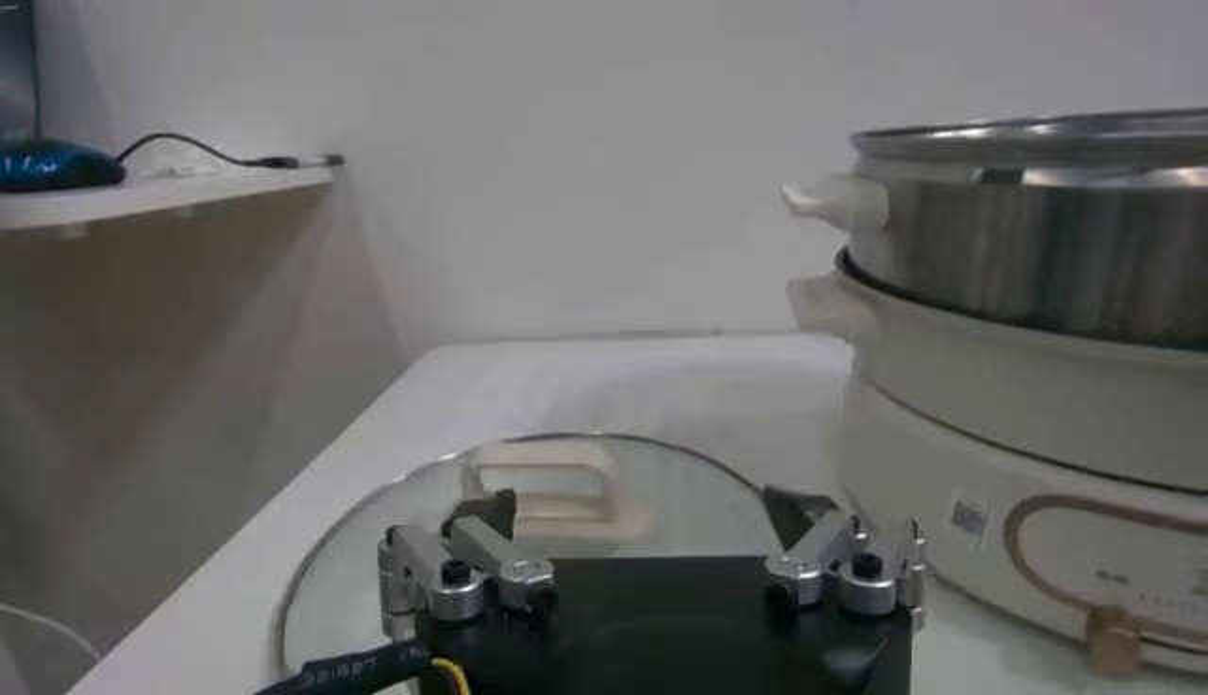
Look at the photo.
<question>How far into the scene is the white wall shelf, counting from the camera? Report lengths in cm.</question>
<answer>41.0cm</answer>
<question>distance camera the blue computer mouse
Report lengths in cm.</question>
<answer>46.7cm</answer>
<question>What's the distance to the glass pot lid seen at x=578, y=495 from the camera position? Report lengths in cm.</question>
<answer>34.4cm</answer>
